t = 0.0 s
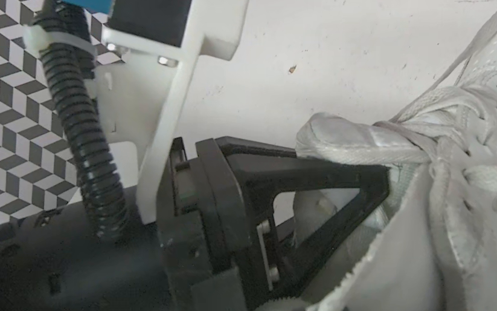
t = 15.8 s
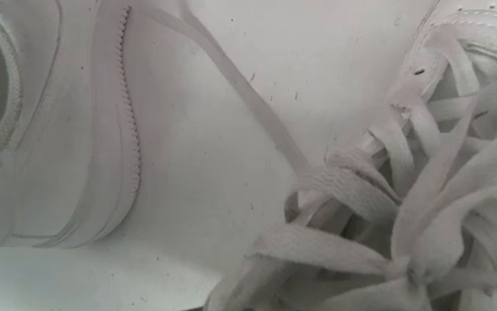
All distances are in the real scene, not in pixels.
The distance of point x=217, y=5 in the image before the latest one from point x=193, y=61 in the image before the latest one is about 21 millimeters.
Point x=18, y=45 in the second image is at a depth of 204 millimeters.
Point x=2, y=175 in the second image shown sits 216 millimeters from the camera.
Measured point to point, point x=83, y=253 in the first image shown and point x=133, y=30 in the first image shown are 72 millimeters apart.
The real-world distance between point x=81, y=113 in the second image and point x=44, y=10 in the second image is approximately 55 millimeters.
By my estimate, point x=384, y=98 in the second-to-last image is 323 millimeters from the camera.
